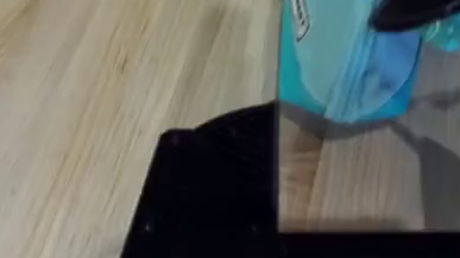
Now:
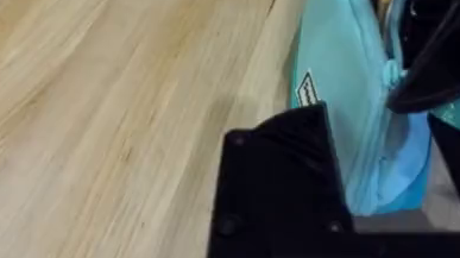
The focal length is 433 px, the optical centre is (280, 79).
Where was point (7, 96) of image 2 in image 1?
[0, 5]
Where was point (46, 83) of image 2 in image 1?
out of view
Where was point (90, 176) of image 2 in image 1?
[89, 84]
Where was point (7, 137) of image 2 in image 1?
[5, 46]
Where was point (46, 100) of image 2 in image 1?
[39, 8]
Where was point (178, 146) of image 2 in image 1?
[172, 55]
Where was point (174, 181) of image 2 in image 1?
[169, 89]
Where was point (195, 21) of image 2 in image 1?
out of view
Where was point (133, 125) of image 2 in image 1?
[127, 34]
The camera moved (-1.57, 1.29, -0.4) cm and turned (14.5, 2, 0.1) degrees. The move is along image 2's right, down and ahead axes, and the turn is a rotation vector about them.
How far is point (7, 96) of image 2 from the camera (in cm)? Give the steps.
In image 1: (0, 5)
Lens distortion: small
With the camera's turn undone = (0, 5) rotated by (-14.5, -2, -0.1) degrees = (-19, 115)
Disparity in x = -19 - 7 = -26 px
Pixels from centre = -19 - 280 = -299 px
Depth = (focal length × move right - pixels from centre × move ahead) / disparity = (433 × (-1.57) - (-299) × (-0.4)) / (-26) = (-679.81 - 119.6) / (-26) = -799.41 / (-26) = 30.7 cm
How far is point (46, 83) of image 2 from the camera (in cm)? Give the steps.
In image 1: out of view, so can't triangulate
Depth by eye ≈ 32.5 cm
